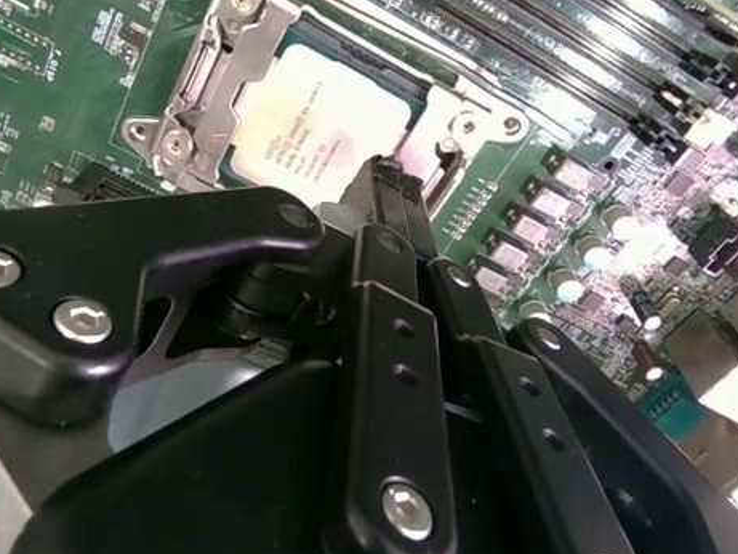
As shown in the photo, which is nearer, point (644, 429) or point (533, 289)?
point (644, 429)

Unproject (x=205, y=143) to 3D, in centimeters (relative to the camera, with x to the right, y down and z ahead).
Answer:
(-4.7, -3.8, 17.7)

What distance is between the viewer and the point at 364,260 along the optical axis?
115 mm

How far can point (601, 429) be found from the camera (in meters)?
0.11

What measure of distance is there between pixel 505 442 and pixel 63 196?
143 millimetres

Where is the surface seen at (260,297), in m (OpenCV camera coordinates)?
(-0.019, 0.003, 0.110)

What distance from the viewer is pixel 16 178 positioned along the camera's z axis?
0.19 metres

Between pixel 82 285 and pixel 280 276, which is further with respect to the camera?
pixel 280 276

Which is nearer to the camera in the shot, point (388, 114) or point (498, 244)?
point (388, 114)

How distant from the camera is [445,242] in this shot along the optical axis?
20.1 cm

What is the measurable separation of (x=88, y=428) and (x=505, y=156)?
143 millimetres

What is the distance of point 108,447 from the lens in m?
0.07

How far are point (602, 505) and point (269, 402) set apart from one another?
43 millimetres

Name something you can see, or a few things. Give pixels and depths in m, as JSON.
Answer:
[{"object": "cpu", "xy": [314, 120], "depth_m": 0.171}]

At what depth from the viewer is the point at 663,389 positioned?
23.0 cm

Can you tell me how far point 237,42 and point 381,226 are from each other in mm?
70

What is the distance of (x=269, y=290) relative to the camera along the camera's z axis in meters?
0.11

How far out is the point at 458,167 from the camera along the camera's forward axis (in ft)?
0.59
